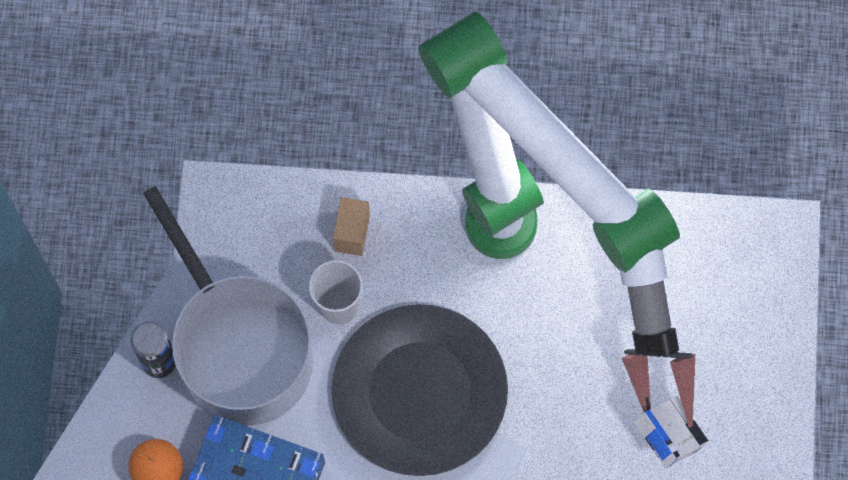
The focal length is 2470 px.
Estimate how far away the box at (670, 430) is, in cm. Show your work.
True size ≈ 8.2 cm
Edges: (654, 407), (687, 455)
Apparent size = √((687 - 654)² + (455 - 407)²) = 58 px
Depth = focal length · true size / apparent size = 2470 · 8.2 / 58 = 349.2 cm
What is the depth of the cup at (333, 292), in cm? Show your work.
True size ≈ 8.8 cm
Edges: (327, 319), (342, 261)
Apparent size = √((342 - 327)² + (319 - 261)²) = 60 px
Depth = focal length · true size / apparent size = 2470 · 8.8 / 60 = 362.3 cm
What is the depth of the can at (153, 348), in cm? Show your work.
True size ≈ 5.1 cm
Edges: (137, 357), (169, 341)
Apparent size = √((169 - 137)² + (357 - 341)²) = 36 px
Depth = focal length · true size / apparent size = 2470 · 5.1 / 36 = 349.9 cm
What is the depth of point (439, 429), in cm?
364.6
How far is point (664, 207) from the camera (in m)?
3.362
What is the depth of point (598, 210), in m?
3.356
